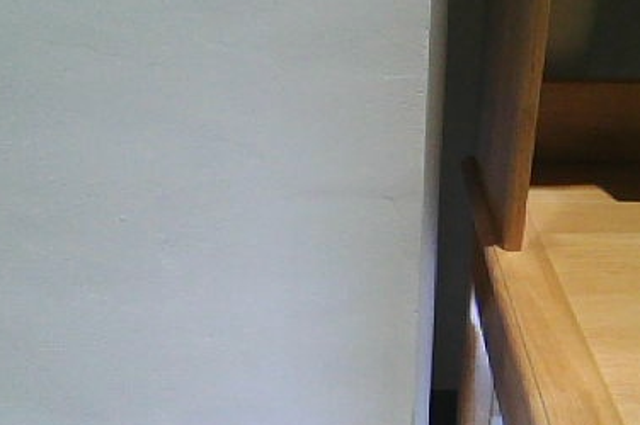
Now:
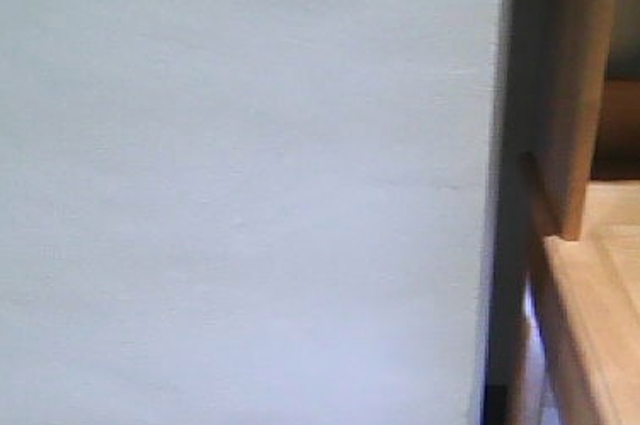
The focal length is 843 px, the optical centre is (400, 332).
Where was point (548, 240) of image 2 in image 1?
[489, 251]
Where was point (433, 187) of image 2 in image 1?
[366, 198]
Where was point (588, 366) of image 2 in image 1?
[528, 387]
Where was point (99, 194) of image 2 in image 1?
[8, 210]
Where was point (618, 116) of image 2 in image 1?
[561, 118]
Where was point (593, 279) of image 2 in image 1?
[534, 292]
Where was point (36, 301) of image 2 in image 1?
out of view
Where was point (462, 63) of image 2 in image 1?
[392, 68]
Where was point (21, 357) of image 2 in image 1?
out of view
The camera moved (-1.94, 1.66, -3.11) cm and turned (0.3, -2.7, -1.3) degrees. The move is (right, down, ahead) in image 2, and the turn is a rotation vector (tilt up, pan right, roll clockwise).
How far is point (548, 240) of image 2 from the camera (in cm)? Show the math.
Match in image 1: (489, 251)
Lens distortion: small
Without the rotation = (489, 251) rotated by (-0.3, 2.7, 1.3) degrees = (531, 257)
Parallax in x = 531 - 548 = -17 px
Pixels from centre = 531 - 400 = 131 px
Depth = (focal length * move right - pixels from centre * move ahead) / parallax = (843 * (-1.94) - 131 * (-3.11)) / (-17) = (-1635.42 - (-407.41)) / (-17) = -1228.01 / (-17) = 72.2 cm
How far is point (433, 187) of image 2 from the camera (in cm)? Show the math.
Match in image 1: (366, 198)
Lens distortion: small
Without the rotation = (366, 198) rotated by (-0.3, 2.7, 1.3) degrees = (409, 202)
Parallax in x = 409 - 433 = -24 px
Pixels from centre = 409 - 400 = 9 px
Depth = (focal length * move right - pixels from centre * move ahead) / parallax = (843 * (-1.94) - 9 * (-3.11)) / (-24) = (-1635.42 - (-27.99)) / (-24) = -1607.43 / (-24) = 67.0 cm
